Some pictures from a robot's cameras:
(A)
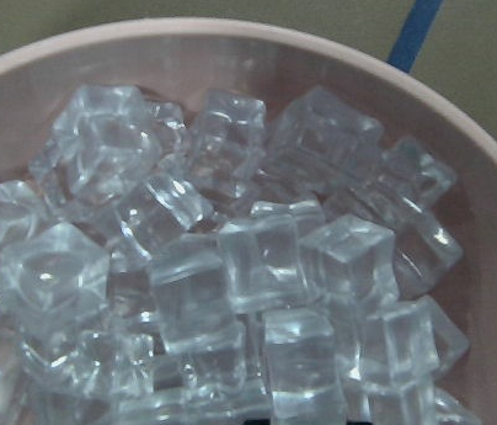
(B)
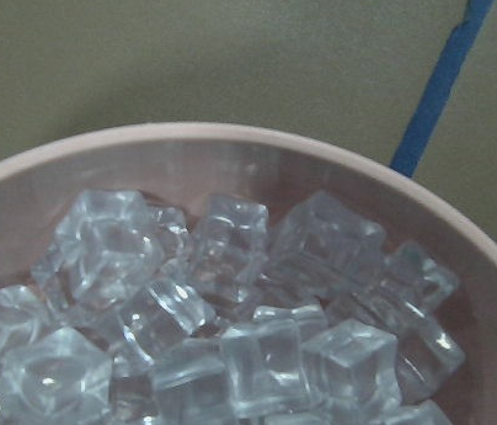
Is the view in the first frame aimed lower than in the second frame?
yes
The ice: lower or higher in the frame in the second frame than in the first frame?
lower
